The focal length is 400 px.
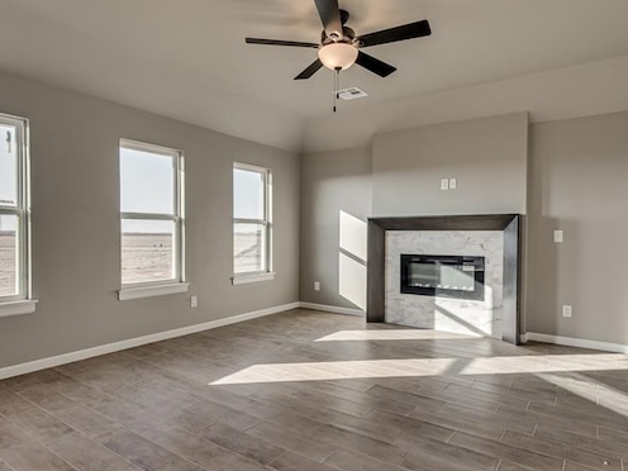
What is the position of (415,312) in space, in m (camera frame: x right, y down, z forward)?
(1.37, 1.03, 5.33)

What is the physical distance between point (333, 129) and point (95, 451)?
4.92 meters

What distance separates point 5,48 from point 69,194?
125 centimetres

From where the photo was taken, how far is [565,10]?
2.94 m

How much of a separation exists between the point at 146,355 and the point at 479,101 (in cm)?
462

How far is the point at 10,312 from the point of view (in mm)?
3399

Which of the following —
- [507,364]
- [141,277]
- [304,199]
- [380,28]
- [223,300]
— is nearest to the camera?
[380,28]

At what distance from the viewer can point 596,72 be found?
3.92 meters

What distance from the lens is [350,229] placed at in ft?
20.2

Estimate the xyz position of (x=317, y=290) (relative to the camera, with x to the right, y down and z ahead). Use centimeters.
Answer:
(5, 91, 653)

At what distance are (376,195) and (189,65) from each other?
293 centimetres

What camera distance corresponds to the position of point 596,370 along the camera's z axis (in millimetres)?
3603

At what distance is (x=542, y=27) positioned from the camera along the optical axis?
126 inches

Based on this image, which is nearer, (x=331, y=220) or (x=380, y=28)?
(x=380, y=28)

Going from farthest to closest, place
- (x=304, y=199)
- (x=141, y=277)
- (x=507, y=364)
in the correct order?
(x=304, y=199)
(x=141, y=277)
(x=507, y=364)

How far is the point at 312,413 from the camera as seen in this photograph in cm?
276

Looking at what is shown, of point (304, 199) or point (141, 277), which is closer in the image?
point (141, 277)

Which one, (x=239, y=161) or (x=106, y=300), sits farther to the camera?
(x=239, y=161)

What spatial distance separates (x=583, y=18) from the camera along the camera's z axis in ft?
9.99

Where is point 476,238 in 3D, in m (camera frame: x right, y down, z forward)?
(2.01, 0.04, 4.89)

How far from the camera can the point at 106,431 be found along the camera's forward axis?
2513 mm

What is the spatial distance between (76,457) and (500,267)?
14.5ft

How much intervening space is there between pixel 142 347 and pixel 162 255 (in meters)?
1.08
